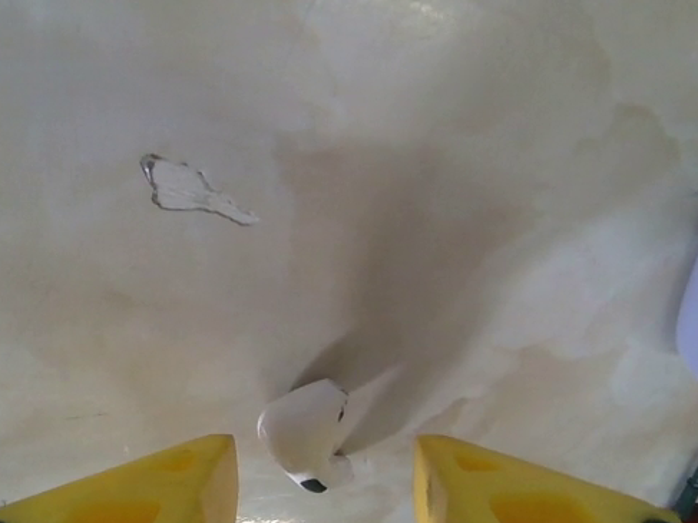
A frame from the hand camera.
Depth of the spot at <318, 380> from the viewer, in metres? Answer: Roughly 0.101 m from the viewpoint.
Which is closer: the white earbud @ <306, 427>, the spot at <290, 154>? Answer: Looks like the spot at <290, 154>.
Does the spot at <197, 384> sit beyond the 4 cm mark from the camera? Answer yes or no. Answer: Yes.
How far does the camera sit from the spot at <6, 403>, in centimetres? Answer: Looks like 8.4 cm.
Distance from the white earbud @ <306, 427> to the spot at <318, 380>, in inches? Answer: roughly 0.3 in
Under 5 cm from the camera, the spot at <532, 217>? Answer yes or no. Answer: No.
